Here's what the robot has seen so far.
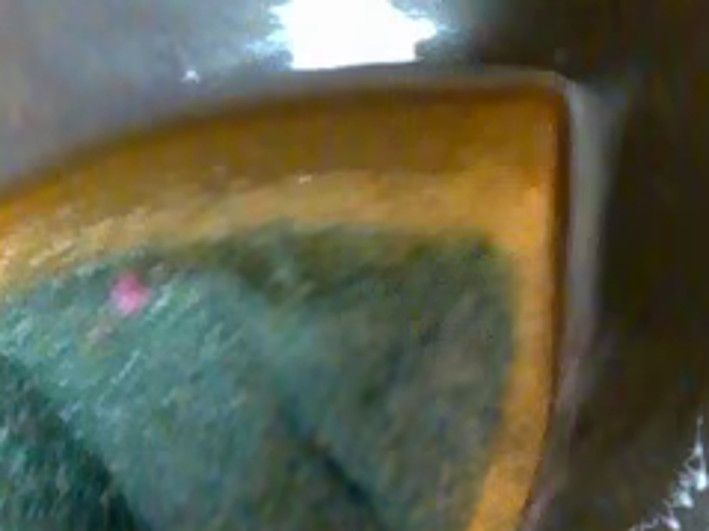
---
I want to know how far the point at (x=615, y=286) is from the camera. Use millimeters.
Around 82 mm.
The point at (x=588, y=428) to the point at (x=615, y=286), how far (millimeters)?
Around 13 mm.
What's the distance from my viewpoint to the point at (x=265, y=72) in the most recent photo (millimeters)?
Around 78 mm.
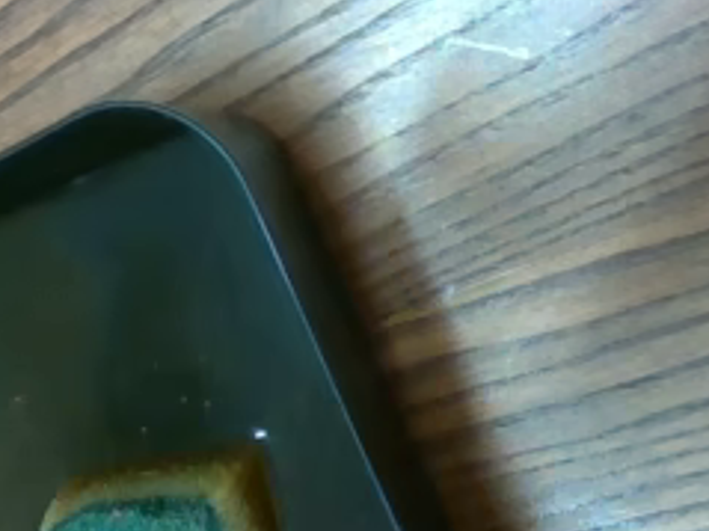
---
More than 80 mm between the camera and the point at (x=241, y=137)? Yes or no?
Yes.
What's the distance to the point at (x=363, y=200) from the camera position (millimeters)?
Around 211 mm.
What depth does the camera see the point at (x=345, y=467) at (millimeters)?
Around 227 mm.
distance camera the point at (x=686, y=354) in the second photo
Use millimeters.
Around 201 mm.
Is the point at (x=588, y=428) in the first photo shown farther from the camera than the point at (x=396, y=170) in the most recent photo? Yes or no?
No.
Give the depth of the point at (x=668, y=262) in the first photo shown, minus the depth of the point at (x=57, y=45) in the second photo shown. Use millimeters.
-140 mm.
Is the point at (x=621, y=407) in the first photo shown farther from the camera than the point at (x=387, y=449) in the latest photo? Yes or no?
No.
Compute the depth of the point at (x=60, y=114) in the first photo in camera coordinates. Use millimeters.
Around 81 mm.
